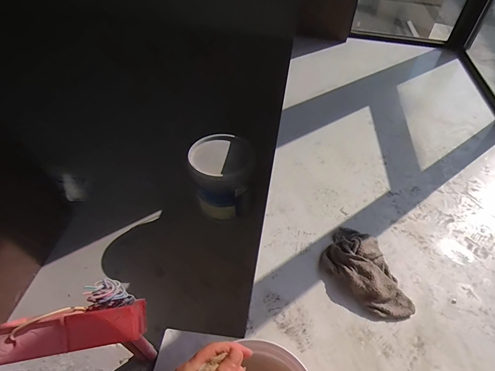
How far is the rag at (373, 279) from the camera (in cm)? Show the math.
Edge pixels: (331, 236), (414, 313)
True size ≈ 28.9 cm
Size in the image = √((414 − 331)² + (313 − 236)²) = 113 px
Focal length ≈ 300 px
Distance = focal length × true size ÷ size in the image = 300 × 28.9 ÷ 113 = 76.7 cm
